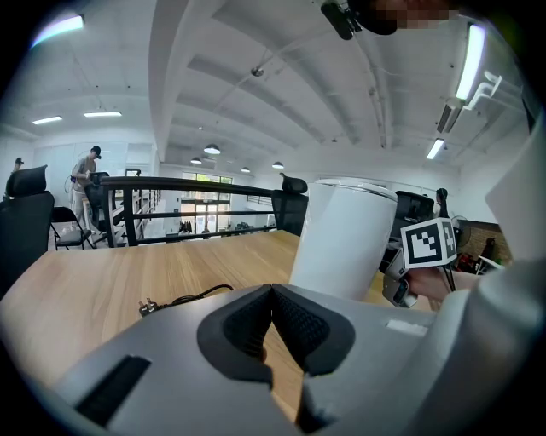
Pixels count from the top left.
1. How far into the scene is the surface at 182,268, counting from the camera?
0.31 metres
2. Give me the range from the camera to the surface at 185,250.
0.40 metres
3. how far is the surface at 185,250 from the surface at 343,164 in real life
5.92 metres
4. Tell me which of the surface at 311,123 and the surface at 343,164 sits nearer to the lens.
The surface at 311,123
